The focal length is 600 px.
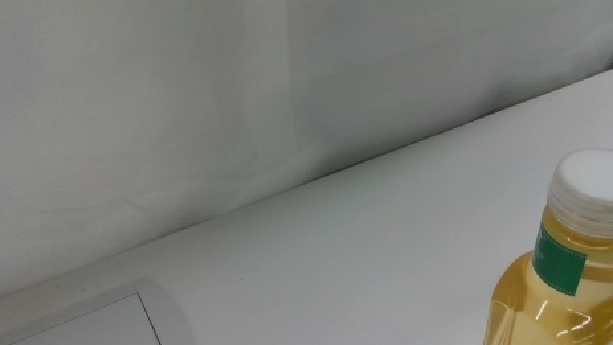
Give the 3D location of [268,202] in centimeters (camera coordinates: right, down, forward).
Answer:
(-3.5, 2.8, 54.8)

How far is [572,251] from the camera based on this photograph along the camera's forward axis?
240 mm

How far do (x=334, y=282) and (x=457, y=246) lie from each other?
107mm

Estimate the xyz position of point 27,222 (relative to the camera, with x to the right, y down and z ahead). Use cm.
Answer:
(-20.4, 3.7, 44.8)

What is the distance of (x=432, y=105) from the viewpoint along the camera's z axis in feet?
1.966

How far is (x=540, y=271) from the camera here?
10.25 inches

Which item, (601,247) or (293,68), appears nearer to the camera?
(601,247)

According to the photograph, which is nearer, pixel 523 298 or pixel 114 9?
pixel 523 298

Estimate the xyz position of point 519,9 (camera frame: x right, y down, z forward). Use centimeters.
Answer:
(20.9, -16.0, 59.1)

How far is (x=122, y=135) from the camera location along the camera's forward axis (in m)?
0.436

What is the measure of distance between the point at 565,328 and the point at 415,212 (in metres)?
0.274

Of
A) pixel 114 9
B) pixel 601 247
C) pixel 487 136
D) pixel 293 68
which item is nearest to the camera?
pixel 601 247

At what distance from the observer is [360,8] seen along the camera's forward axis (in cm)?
48.1

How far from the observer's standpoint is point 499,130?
1.962 feet

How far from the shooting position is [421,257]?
1.597 feet

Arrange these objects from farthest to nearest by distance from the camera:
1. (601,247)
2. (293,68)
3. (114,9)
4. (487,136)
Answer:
(487,136) > (293,68) > (114,9) > (601,247)

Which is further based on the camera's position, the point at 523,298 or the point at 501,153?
the point at 501,153

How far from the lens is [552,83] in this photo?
2.267ft

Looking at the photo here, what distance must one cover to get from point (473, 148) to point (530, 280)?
1.081 ft

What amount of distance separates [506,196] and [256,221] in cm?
22.3

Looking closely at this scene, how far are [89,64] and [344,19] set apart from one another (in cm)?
19.5

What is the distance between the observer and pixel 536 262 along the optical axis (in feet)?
0.864

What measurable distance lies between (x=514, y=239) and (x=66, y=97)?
354mm
